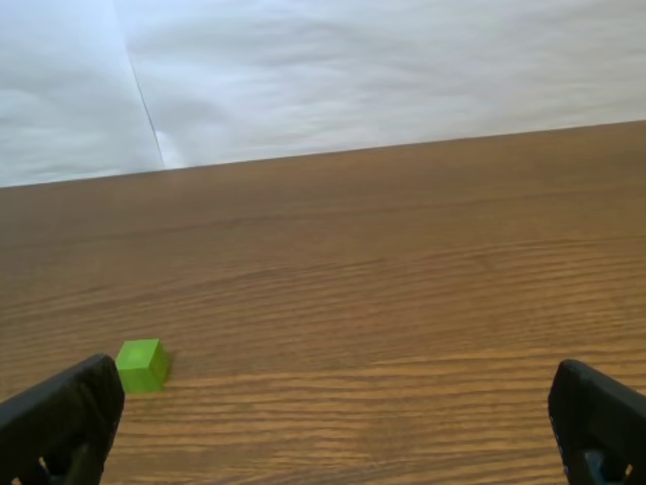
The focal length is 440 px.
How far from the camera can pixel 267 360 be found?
32.4 cm

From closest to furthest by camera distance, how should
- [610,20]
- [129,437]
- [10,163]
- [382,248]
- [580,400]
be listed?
[580,400] < [129,437] < [382,248] < [610,20] < [10,163]

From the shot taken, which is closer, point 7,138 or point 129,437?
point 129,437

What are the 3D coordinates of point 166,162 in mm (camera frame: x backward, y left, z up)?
(-634, 223, 114)

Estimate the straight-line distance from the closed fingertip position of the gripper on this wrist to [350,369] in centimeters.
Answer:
21.9

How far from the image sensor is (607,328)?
31.0cm

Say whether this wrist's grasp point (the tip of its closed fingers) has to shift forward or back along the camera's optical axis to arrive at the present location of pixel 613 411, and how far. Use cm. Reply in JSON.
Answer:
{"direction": "back", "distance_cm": 2.6}

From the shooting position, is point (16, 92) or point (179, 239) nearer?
point (179, 239)

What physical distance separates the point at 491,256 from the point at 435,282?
0.064 m

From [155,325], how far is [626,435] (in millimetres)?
356

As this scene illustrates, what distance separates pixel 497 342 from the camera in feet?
1.022

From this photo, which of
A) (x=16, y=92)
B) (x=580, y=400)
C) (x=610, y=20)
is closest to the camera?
(x=580, y=400)

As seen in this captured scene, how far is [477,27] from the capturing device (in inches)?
21.00

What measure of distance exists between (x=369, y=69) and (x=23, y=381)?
0.489 metres

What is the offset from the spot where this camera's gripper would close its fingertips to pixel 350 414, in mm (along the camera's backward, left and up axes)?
(-182, -14, -80)

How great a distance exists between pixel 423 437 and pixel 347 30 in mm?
466

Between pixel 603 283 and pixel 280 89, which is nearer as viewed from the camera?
pixel 603 283

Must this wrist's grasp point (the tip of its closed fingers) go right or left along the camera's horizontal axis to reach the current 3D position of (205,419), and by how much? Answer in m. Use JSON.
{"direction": "left", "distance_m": 0.080}

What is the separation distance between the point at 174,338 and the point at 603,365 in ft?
1.027

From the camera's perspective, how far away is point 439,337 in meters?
0.321

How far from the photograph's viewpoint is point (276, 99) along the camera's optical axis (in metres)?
0.583

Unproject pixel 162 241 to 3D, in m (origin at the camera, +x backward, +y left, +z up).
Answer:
(-0.474, 0.172, 0.001)

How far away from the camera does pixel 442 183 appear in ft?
1.671

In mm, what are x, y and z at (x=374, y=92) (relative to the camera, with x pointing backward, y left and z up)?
(-578, -68, 197)

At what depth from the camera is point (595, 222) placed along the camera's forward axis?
1.362 feet

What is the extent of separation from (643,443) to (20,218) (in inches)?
25.66

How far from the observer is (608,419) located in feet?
0.238
